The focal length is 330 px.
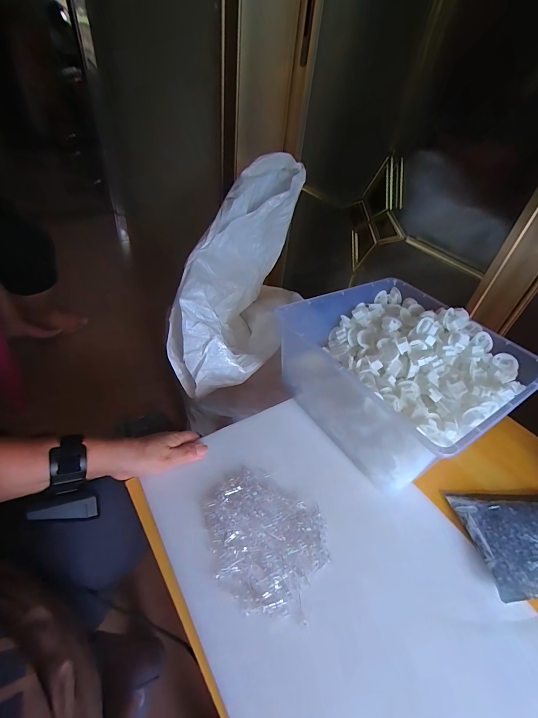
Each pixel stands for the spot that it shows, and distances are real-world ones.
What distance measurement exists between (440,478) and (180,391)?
2.691 feet

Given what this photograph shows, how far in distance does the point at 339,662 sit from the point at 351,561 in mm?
92

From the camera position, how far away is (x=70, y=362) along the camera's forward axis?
3.579ft

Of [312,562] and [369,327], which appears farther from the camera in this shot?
[369,327]

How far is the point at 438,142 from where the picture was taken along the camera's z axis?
1051mm

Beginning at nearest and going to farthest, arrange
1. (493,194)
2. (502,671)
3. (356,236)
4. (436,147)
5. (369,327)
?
(502,671) → (369,327) → (356,236) → (436,147) → (493,194)

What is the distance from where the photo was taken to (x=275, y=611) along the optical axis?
13.04 inches

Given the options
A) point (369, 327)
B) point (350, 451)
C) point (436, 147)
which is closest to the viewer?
point (350, 451)

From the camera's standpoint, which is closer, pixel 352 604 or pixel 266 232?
pixel 352 604

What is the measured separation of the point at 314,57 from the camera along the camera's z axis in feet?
2.859

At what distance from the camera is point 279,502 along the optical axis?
415 mm

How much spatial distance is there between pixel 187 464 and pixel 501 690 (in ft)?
1.280

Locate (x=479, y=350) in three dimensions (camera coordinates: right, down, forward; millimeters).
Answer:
(318, -12, 504)

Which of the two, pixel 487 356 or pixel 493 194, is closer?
pixel 487 356

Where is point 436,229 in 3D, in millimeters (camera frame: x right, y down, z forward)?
(604, -465, 1208)

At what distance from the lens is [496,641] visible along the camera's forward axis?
33.2 cm

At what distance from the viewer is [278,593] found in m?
0.343

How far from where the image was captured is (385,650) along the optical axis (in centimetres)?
31.9

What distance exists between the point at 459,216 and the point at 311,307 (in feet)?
3.248

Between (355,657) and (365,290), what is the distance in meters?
0.504

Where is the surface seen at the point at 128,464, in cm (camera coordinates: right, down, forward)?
(-16.9, 12.7, 39.7)

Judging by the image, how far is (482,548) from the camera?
0.395 meters

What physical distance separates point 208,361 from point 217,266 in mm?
215
